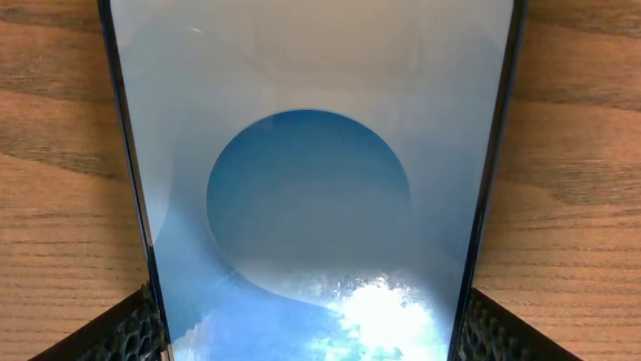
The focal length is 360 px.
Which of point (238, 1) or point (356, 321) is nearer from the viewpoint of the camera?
point (238, 1)

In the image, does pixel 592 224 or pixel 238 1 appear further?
pixel 592 224

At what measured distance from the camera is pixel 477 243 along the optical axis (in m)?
0.086

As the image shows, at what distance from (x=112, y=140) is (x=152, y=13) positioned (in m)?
0.031

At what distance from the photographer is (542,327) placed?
9.9 centimetres

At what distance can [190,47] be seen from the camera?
0.065m

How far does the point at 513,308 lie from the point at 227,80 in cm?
9.2

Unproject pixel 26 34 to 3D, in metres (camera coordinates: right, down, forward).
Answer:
(-0.060, -0.030, 0.071)

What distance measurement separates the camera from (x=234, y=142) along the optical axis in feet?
0.235

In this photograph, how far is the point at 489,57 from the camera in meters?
0.067

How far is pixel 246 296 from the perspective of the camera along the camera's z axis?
0.085 metres

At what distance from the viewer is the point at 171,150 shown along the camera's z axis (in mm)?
73

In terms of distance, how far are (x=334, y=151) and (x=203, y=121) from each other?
2.6cm

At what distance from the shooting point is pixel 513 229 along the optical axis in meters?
0.088

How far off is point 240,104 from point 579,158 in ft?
0.247

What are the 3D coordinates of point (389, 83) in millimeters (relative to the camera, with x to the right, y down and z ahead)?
(13, -18, 68)

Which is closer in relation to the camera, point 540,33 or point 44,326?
point 540,33

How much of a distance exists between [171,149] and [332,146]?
33 mm

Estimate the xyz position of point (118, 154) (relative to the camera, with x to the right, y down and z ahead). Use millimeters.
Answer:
(-46, -6, 80)

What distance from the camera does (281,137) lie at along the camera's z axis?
0.071 metres

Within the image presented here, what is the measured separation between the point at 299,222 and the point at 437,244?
1.22 inches
